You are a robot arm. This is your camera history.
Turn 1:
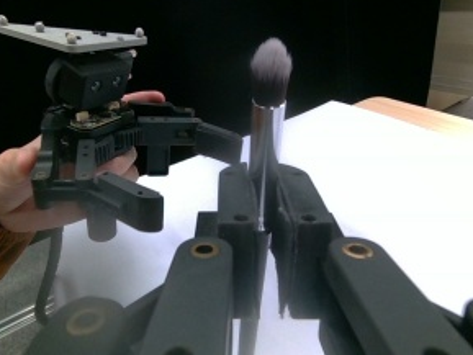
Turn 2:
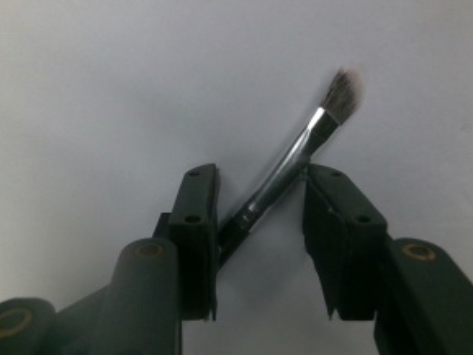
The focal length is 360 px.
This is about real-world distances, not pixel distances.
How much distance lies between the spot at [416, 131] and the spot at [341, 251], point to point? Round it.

5 centimeters

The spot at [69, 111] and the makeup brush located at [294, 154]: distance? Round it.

7 centimeters

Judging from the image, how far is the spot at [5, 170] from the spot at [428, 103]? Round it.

13 centimeters

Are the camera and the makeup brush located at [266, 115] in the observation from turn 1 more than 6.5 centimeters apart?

yes

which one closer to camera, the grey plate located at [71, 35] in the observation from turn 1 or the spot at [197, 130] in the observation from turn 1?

the grey plate located at [71, 35] in the observation from turn 1

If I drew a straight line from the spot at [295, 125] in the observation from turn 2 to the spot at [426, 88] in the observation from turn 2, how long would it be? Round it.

4 centimeters

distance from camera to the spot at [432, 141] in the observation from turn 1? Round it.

46 centimeters

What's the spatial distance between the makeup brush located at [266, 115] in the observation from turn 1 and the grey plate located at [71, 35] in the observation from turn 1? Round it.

18 centimeters

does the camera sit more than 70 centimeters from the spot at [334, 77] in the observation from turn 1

yes

